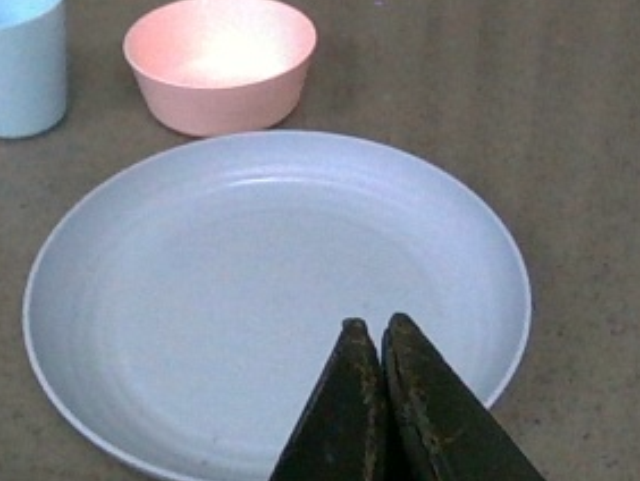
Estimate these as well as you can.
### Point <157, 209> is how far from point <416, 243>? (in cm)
13.3 cm.

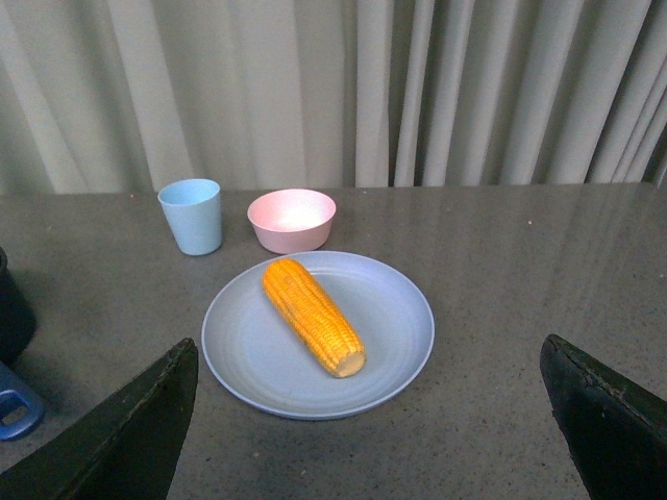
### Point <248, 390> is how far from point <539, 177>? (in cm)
64.4 cm.

